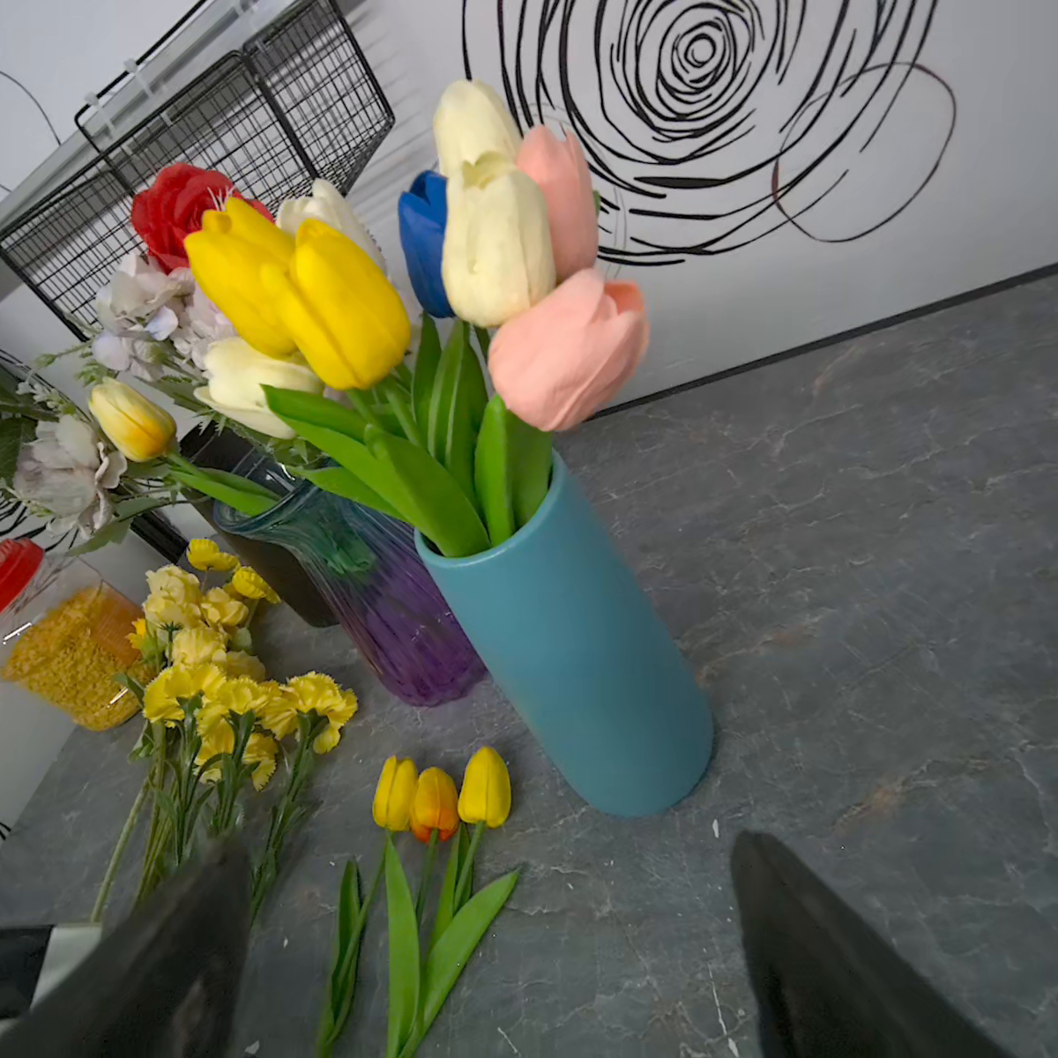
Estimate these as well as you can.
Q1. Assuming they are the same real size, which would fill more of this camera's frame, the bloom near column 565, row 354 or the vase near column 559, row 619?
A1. The bloom.

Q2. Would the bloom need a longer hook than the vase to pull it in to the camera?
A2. No.

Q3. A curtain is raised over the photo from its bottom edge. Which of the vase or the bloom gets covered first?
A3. The vase.

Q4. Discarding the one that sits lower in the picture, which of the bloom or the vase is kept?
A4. The bloom.

